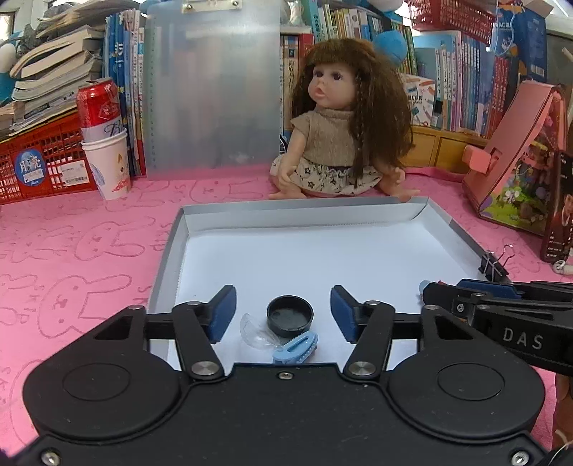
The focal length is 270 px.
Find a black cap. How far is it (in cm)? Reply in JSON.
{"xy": [290, 315], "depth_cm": 19.1}
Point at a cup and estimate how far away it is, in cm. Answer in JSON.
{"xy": [109, 165], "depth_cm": 32.7}
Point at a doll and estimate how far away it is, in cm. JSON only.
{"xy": [336, 143], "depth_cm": 35.5}
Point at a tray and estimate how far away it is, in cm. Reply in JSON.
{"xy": [168, 251], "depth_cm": 21.3}
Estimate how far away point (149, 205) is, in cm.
33.9
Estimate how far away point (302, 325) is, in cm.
18.3
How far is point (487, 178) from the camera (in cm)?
33.5
